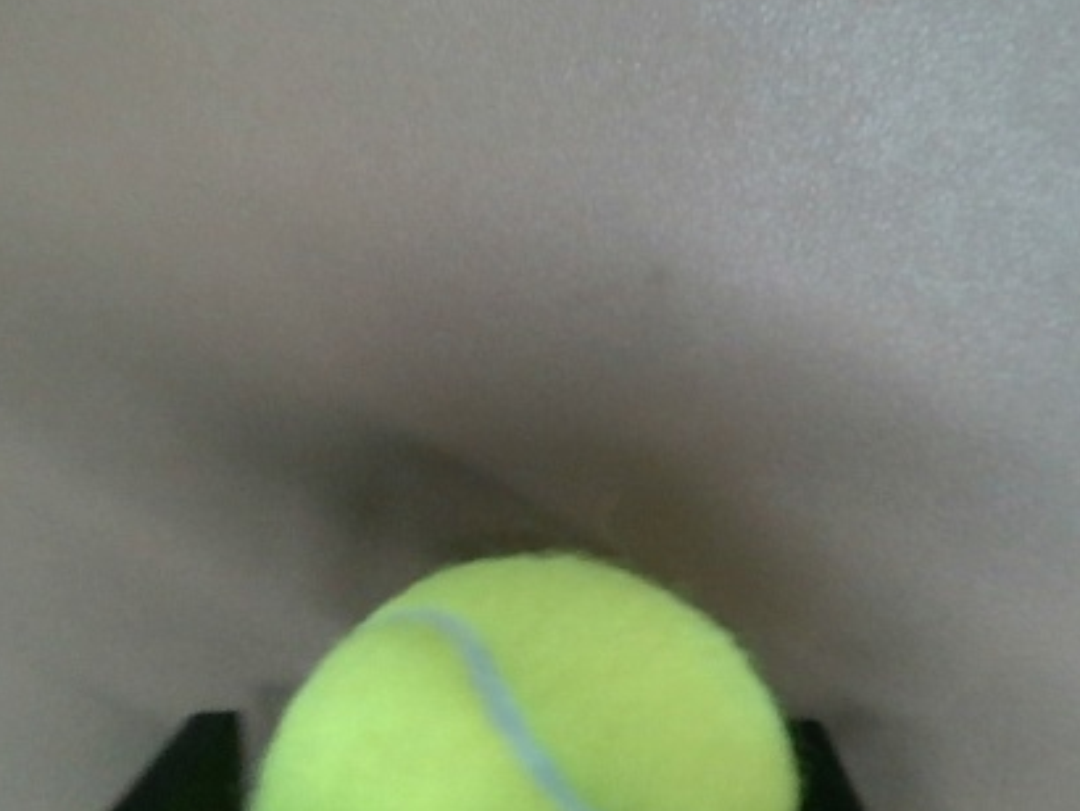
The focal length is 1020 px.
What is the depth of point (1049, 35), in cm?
14.3
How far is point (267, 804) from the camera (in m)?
0.122
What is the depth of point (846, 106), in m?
0.148
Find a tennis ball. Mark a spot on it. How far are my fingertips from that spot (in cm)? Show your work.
Where the fingertips would meet: at (516, 754), depth ≈ 16.4 cm
Tennis ball: at (528, 799), depth ≈ 10.9 cm
Forward = object depth - fingertip depth = 10.9 - 16.4 = -5.5 cm
Right of the fingertips ≈ 0.5 cm
Down from the fingertips ≈ -1.5 cm
Total distance = √(forward² + right² + down²) = √((-5.5)² + 0.5² + (-1.5)²) = 5.7 cm
